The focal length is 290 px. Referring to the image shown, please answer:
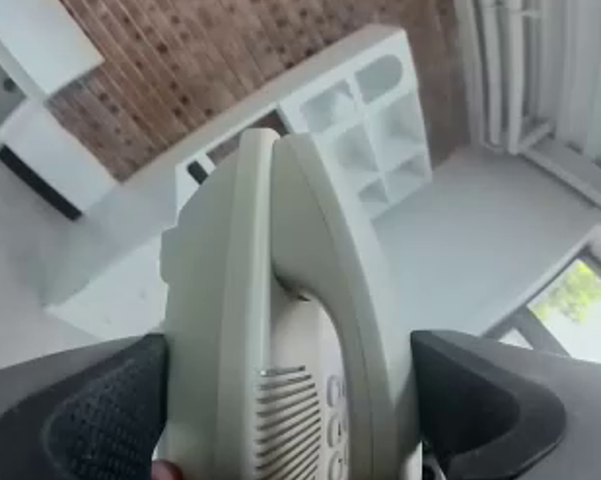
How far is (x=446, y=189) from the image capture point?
201.0 cm

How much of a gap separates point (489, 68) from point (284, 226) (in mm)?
2145

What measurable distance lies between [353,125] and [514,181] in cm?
128.3

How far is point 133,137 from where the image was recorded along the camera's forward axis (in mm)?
1356

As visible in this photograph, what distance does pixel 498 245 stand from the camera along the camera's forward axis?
1.74 meters

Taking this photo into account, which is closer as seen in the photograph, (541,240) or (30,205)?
(30,205)

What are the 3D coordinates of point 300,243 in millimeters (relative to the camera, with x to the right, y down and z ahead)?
(0, 1, 81)

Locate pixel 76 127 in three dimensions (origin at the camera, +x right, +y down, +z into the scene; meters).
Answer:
(-1.112, -0.529, 1.166)

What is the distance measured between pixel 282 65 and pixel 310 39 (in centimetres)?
20.4

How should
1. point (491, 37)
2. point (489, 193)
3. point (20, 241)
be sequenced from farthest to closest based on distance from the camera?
point (489, 193) → point (491, 37) → point (20, 241)

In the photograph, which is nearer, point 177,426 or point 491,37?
point 177,426

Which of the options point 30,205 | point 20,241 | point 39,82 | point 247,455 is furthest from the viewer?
point 30,205

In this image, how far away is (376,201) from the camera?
2138 mm

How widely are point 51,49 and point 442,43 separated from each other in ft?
7.26

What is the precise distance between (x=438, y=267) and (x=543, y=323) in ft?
2.92

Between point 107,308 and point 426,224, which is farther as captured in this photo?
point 426,224

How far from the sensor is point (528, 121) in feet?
6.08

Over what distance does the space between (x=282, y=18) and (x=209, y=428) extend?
1616 mm

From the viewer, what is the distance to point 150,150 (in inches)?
57.68

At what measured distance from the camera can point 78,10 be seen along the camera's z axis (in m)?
0.80

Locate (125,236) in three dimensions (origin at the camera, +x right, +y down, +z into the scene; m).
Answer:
(-0.737, 0.001, 1.135)

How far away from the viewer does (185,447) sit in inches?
2.82

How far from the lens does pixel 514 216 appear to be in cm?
176.6
